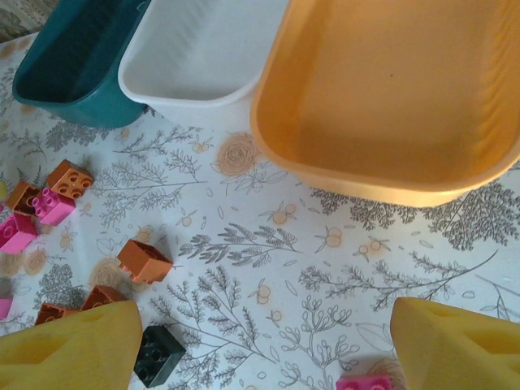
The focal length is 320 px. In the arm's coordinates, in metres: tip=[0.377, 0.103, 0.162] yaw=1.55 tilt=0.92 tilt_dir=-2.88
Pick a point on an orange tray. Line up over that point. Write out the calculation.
Orange tray: at (390, 97)
Going straight down, the gripper lands at: (339, 327)
Error right in the picture ≈ 0.063 m
Error up in the picture ≈ 0.173 m
Picture right, in the arm's axes = (cos(yaw), sin(yaw)) = (cos(1.55), sin(1.55)) = (0.021, 1.000)
Picture up, in the arm's axes = (-sin(yaw), cos(yaw)) = (-1.000, 0.021)
Move = error right × picture right + error up × picture up = 0.063 × (0.021, 1.000) + 0.173 × (-1.000, 0.021) = (-0.172, 0.067) m
Target = tip + move = (0.377, 0.103) + (-0.172, 0.067) = (0.205, 0.170) m
Distance to move = √((-0.172)² + 0.067²) = 0.185 m
Lined up before the move (within 0.02 m)? 0.185 ≥ 0.02, so no
